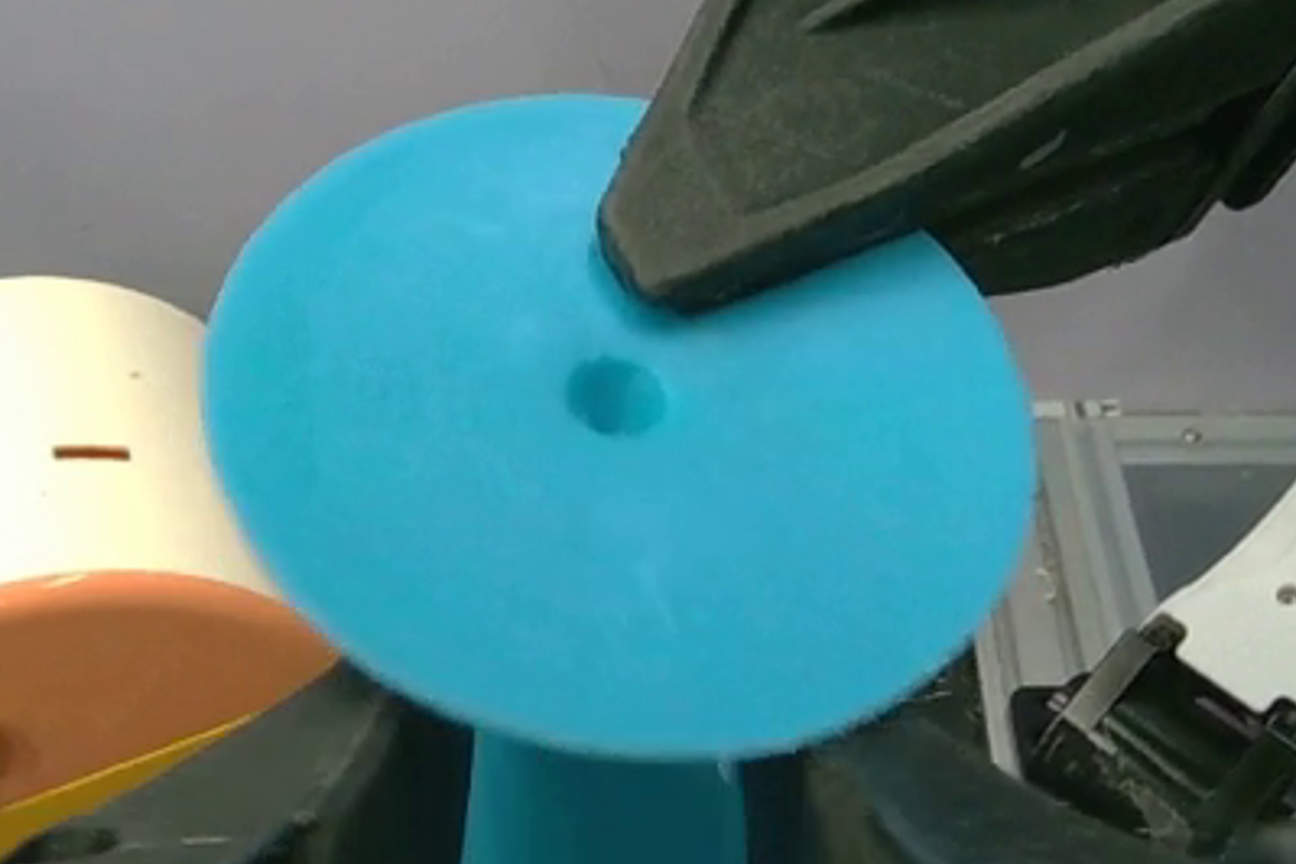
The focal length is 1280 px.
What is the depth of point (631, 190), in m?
0.119
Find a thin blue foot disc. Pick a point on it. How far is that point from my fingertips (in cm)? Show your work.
Where the fingertips would meet: at (600, 622), depth ≈ 14.9 cm
Thin blue foot disc: at (586, 518), depth ≈ 10.3 cm
Forward = object depth - fingertip depth = 10.3 - 14.9 = -4.6 cm
Right of the fingertips ≈ -0.1 cm
Down from the fingertips ≈ -1.4 cm
Straight-line distance = √(forward² + right² + down²) = √((-4.6)² + (-0.1)² + (-1.4)²) = 4.8 cm
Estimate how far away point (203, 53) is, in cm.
57.0
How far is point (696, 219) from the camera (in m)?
0.117
